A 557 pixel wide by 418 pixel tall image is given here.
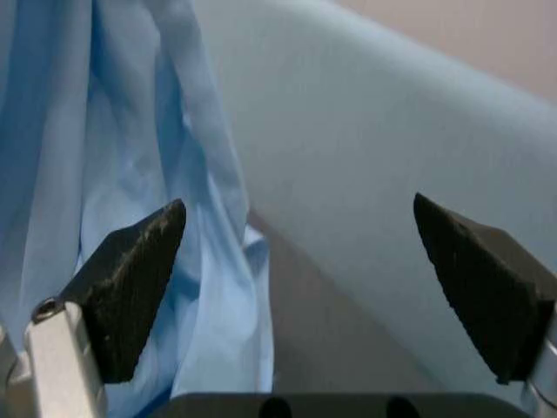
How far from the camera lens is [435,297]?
491mm

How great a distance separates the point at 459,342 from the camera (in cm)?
47.8

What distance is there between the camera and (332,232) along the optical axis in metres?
0.592

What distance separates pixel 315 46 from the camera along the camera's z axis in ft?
1.872

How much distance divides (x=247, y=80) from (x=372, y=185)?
347 mm

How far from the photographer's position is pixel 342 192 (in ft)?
1.869

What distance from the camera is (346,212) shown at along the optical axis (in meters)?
0.569

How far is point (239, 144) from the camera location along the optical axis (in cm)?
71.0

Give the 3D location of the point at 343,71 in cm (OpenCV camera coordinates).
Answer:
(13.0, -20.1, 54.4)

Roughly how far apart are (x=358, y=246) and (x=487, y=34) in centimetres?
36.1

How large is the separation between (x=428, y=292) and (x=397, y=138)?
211 millimetres

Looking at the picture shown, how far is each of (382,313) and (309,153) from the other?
0.923ft

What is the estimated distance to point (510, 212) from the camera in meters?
0.419

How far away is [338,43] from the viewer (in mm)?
545

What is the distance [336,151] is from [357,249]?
153mm

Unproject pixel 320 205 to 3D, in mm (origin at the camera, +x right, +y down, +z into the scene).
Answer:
(95, -9, 600)

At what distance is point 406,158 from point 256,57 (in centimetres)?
37.2

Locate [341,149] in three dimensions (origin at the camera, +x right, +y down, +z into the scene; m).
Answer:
(0.131, -0.092, 0.562)
